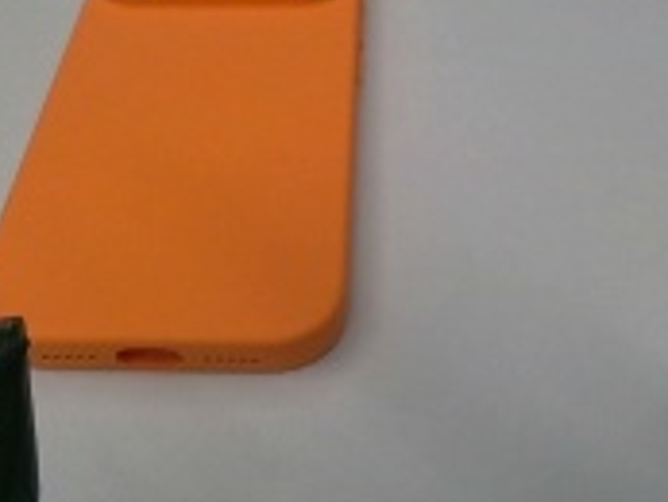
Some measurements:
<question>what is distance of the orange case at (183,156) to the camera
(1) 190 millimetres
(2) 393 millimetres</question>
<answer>1</answer>
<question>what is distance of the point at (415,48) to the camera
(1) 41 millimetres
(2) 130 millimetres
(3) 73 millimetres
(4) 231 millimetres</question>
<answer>4</answer>
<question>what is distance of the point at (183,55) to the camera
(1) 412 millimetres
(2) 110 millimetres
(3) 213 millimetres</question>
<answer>3</answer>
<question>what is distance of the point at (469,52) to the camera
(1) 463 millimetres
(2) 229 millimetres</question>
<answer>2</answer>
